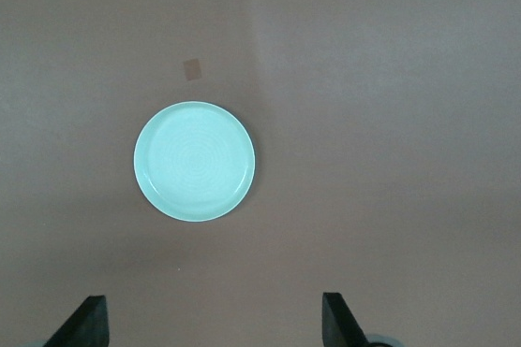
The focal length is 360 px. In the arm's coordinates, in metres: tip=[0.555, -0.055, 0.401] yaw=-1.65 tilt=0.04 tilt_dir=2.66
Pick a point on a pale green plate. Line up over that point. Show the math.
Pale green plate: at (195, 161)
Spot straight below the gripper: (237, 171)
Error right in the picture ≈ -0.066 m
Error up in the picture ≈ 0.017 m
Picture right, in the arm's axes = (cos(yaw), sin(yaw)) = (cos(-1.65), sin(-1.65)) = (-0.079, -0.997)
Picture up, in the arm's axes = (-sin(yaw), cos(yaw)) = (0.997, -0.079)
Move = error right * picture right + error up * picture up = -0.066 * (-0.079, -0.997) + 0.017 * (0.997, -0.079) = (0.022, 0.064) m
Goal = tip + move = (0.555, -0.055) + (0.022, 0.064) = (0.577, 0.009) m
Distance to move = sqrt(0.022^2 + 0.064^2) = 0.068 m
Already lined up (within 0.02 m)? 0.068 >= 0.02, so no
